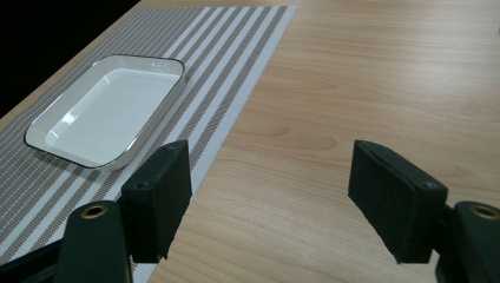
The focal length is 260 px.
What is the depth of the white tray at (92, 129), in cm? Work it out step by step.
Physical size ≈ 15.4 cm
Edge pixels: (64, 159), (163, 59)
Size in pixels = √((163 − 64)² + (159 − 59)²) = 141 px
Distance from the camera = focal length × physical size ÷ size in pixels = 260 × 15.4 ÷ 141 = 28.4 cm
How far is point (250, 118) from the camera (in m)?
0.241
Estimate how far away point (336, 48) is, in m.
0.273
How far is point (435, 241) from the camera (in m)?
0.068
